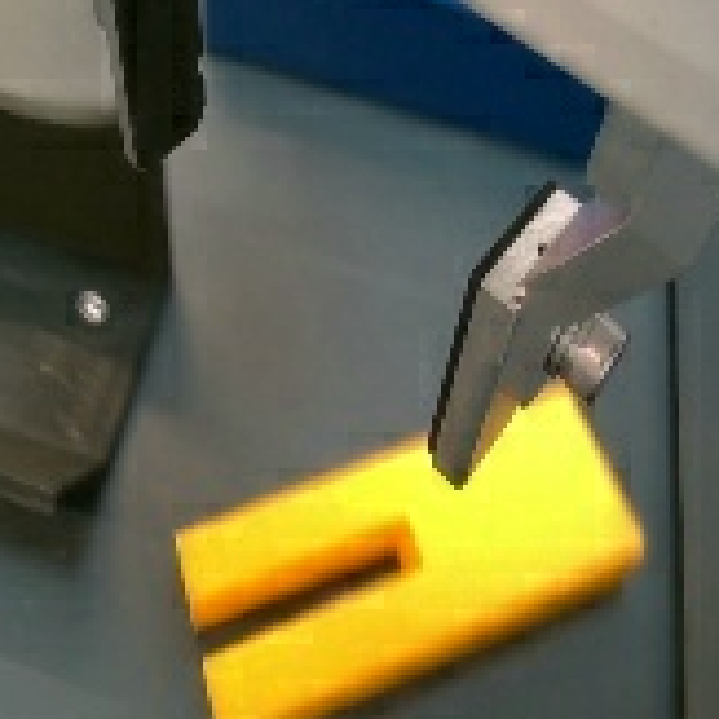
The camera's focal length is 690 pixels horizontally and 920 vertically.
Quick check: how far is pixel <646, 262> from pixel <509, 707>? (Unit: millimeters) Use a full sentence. The segment joining pixel <646, 262> and pixel <509, 707> has a length of 163 millimeters.
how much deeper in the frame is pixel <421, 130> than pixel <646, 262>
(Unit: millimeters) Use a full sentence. With pixel <646, 262> set to zero depth, pixel <421, 130> sits at 251 millimeters.
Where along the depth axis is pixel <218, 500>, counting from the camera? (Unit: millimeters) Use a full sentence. The estimated depth of pixel <218, 500> from the camera is 246 millimeters.
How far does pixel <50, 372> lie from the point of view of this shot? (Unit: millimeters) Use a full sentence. The depth of pixel <50, 372> is 250 millimeters.
